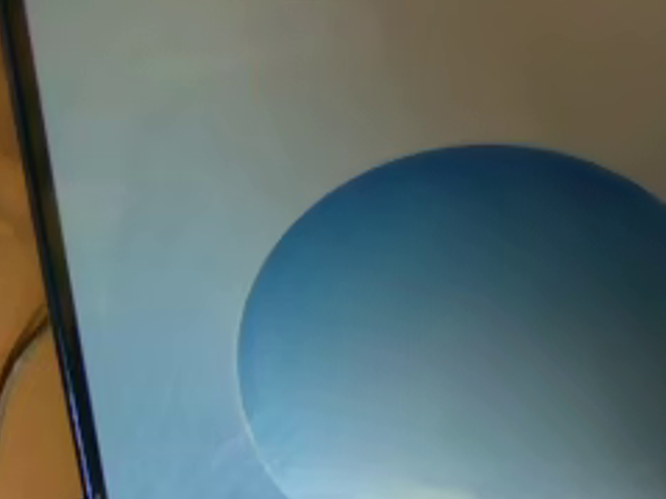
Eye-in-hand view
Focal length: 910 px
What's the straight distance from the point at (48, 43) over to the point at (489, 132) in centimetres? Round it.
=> It's about 3 cm.
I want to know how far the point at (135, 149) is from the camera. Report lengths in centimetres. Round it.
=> Approximately 8 cm.
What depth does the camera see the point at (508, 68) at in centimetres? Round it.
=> Estimated at 7 cm.
